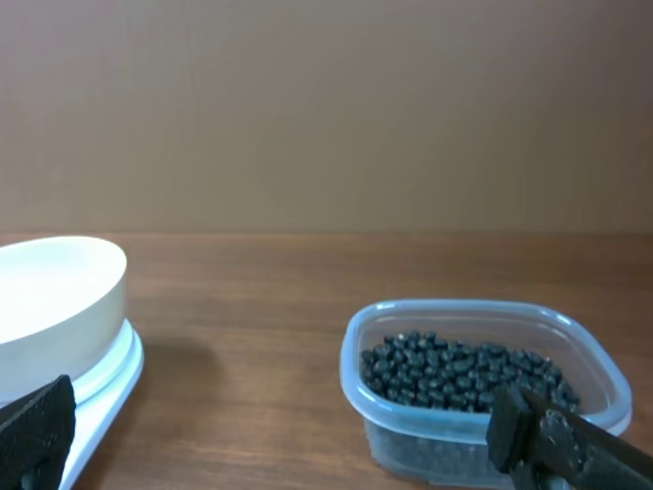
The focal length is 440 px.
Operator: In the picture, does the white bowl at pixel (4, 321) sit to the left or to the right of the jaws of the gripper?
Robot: left
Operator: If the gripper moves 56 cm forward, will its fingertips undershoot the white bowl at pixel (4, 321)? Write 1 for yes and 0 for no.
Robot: 0
